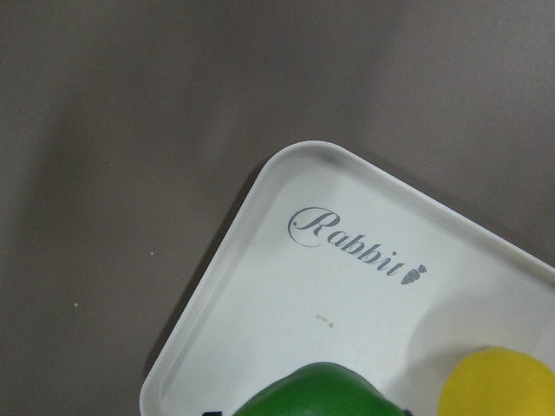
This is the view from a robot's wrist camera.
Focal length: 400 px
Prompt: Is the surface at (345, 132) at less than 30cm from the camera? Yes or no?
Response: yes

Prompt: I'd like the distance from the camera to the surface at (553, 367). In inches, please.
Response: about 10.0in

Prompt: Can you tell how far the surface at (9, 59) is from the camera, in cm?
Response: about 24.3cm

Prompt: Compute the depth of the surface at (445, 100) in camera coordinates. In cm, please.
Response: about 23.4cm

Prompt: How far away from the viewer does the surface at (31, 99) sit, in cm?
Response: about 24.6cm

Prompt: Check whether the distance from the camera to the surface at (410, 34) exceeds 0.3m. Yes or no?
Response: no

